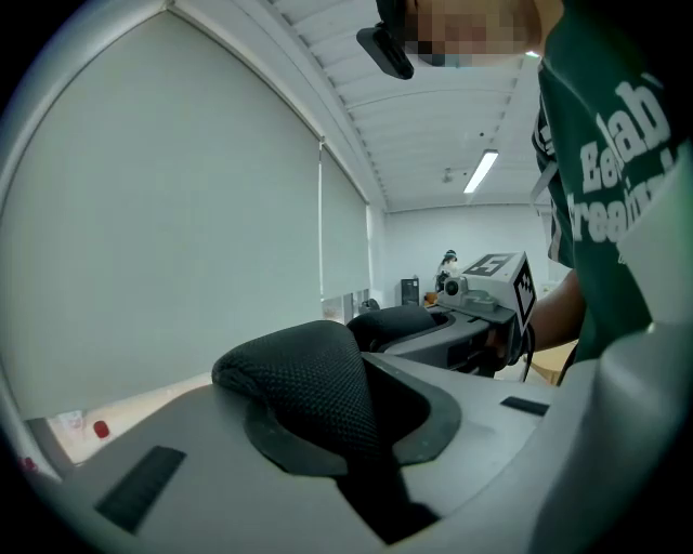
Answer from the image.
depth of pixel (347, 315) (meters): 2.35
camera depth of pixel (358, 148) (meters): 1.89
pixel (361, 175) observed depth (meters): 2.43
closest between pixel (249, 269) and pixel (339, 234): pixel (249, 269)
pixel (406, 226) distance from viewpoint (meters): 4.18
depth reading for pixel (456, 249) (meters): 3.65
